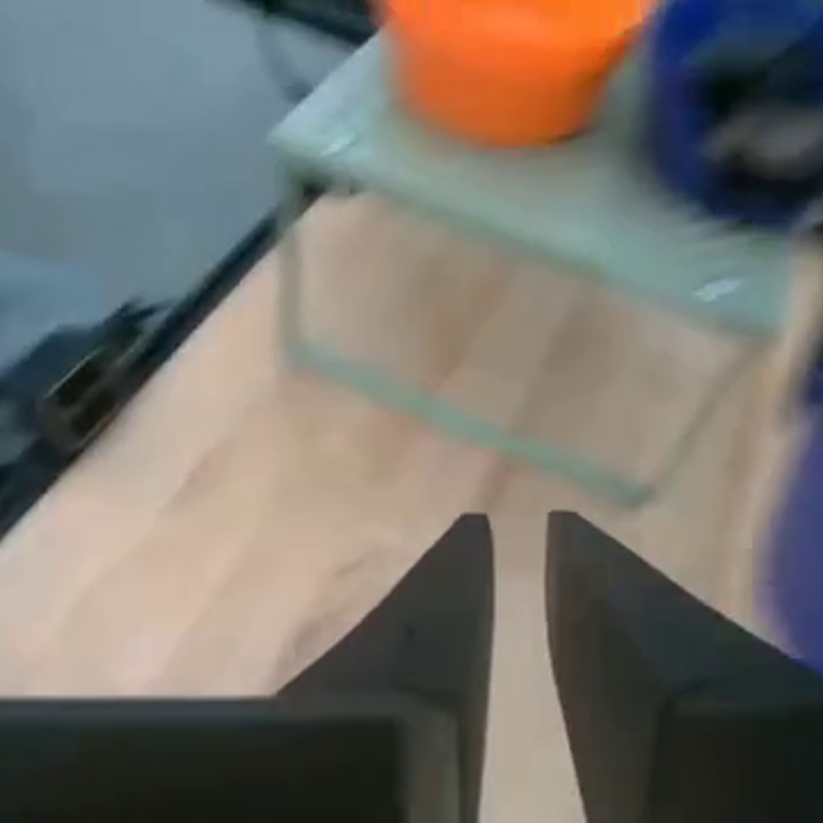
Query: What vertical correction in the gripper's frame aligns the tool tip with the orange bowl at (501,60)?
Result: up 87mm
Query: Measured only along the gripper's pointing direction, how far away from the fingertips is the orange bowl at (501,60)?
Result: 247mm
